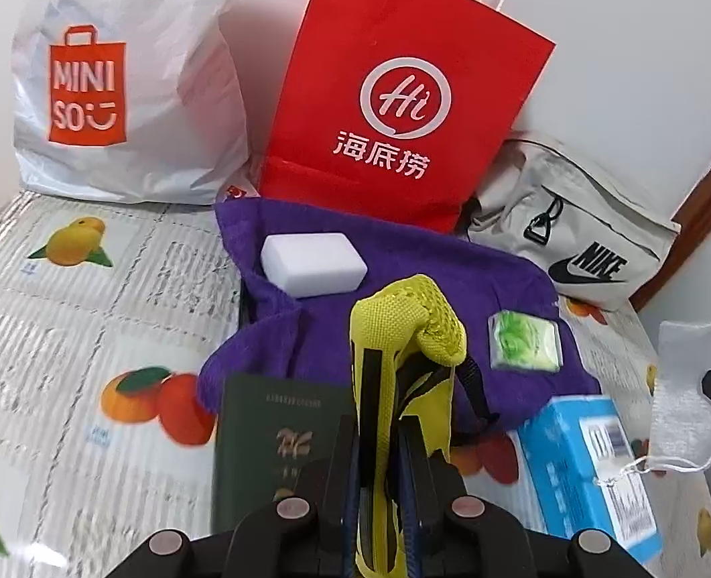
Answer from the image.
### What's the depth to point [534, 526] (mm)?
The estimated depth of point [534, 526] from the camera is 270 mm.

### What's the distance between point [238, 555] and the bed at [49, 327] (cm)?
The actual distance between point [238, 555] and the bed at [49, 327] is close to 28.5 cm.

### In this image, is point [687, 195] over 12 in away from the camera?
Yes.

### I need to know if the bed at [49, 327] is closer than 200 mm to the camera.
No.

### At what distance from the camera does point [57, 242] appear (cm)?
Point [57, 242] is at a depth of 30.0 cm.

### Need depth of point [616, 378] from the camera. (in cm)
The camera is separated from point [616, 378] by 44.4 cm.

